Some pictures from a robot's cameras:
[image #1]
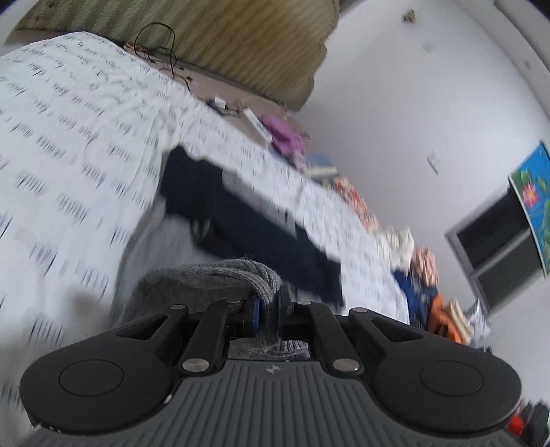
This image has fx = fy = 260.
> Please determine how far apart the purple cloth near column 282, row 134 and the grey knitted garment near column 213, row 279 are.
98.0 cm or so.
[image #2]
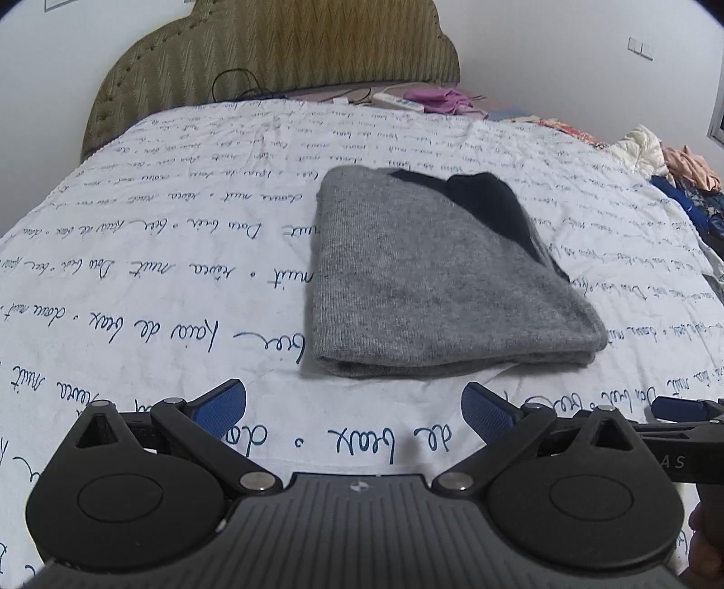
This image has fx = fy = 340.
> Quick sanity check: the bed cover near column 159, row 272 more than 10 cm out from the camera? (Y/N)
Y
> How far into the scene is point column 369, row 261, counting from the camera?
I'd say 23.2 cm.
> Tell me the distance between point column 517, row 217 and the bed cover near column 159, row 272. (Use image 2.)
About 32.6 cm, straight-line.
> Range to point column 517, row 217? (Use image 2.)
Estimated at 28.5 cm.
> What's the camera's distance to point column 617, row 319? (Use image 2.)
Its depth is about 24.8 cm.
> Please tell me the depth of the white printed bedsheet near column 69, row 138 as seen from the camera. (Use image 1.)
It's 24.6 cm away.
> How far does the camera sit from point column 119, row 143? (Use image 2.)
It's roughly 48.9 cm from the lens.
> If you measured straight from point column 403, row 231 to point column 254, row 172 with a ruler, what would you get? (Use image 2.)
Close to 24.3 cm.
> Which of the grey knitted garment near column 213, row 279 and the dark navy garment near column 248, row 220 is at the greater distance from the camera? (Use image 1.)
It would be the dark navy garment.
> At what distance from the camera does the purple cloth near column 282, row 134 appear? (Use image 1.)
Close to 102.5 cm.
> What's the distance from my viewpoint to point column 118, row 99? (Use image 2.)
Somewhere near 61.7 cm.
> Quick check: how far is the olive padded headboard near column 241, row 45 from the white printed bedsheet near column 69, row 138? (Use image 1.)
Roughly 103.4 cm in a straight line.
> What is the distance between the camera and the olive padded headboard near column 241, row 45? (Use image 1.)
I'd say 95.9 cm.
